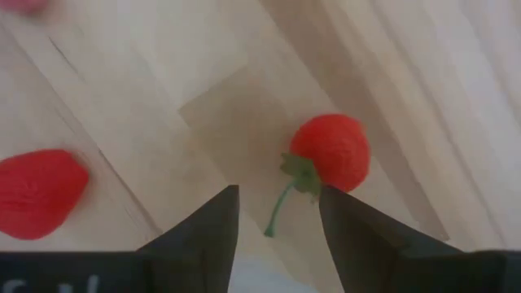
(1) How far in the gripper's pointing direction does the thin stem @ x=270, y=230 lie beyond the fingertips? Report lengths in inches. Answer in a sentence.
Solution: Only counting the approach direction, the thin stem @ x=270, y=230 is forward of the fingertip plane by 1.0 inches.
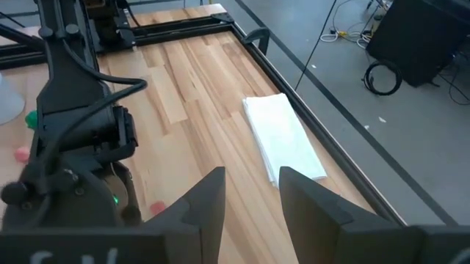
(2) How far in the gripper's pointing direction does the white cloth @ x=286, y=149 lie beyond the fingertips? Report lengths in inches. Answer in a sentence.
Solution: Only counting the approach direction, the white cloth @ x=286, y=149 is forward of the fingertip plane by 14.5 inches.
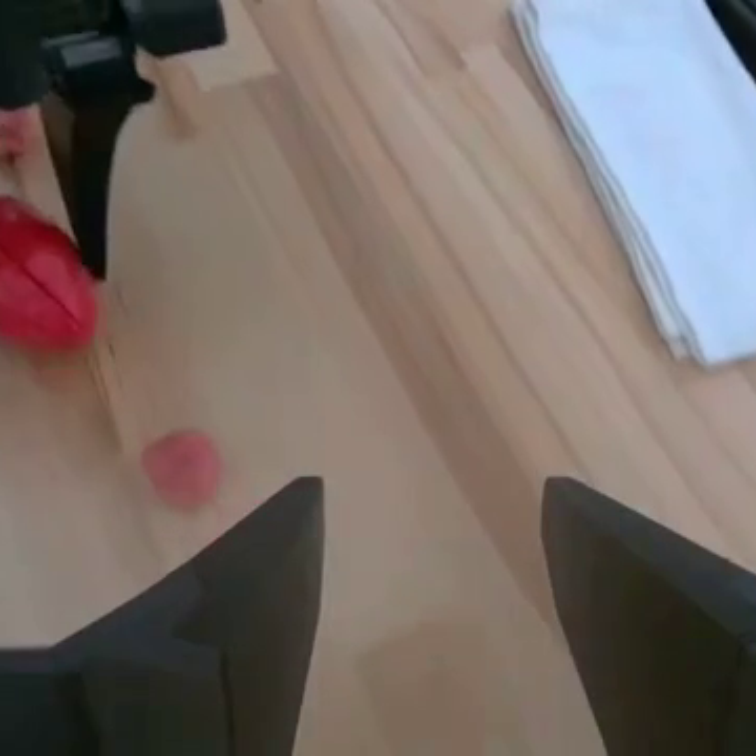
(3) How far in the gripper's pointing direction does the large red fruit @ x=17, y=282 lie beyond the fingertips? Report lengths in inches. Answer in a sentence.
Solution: Only counting the approach direction, the large red fruit @ x=17, y=282 is forward of the fingertip plane by 5.2 inches.
